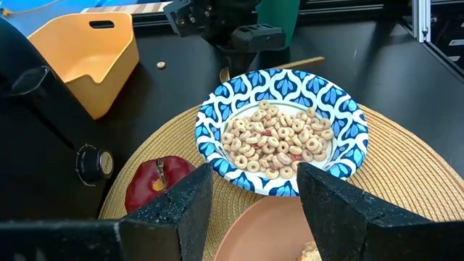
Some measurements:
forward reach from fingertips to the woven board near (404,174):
12.3 cm
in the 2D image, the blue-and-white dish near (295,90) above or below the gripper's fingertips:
above
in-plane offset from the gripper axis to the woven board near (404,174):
right 17.2 cm and down 7.1 cm
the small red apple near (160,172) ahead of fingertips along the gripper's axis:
6.1 cm
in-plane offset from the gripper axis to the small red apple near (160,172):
left 6.6 cm and down 3.4 cm
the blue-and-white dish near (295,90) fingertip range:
22.7 cm
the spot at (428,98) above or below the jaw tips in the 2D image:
above
